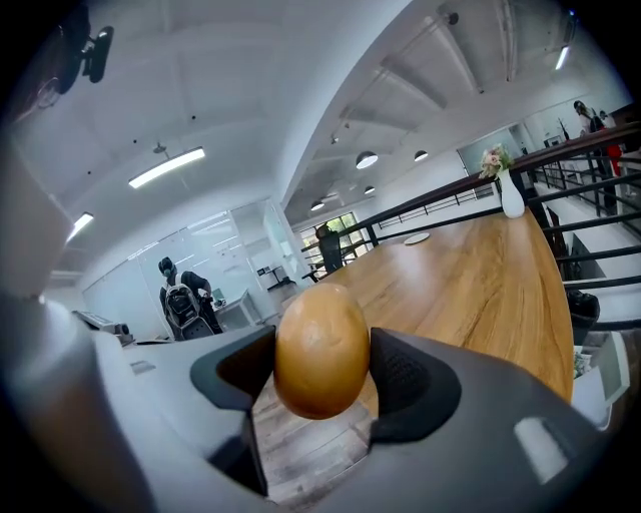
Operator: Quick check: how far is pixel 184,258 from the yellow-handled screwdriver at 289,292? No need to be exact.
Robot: I can't spot any yellow-handled screwdriver.
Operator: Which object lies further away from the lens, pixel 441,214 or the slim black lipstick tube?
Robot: There isn't a slim black lipstick tube in this view.
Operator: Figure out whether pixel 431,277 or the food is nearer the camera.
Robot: the food
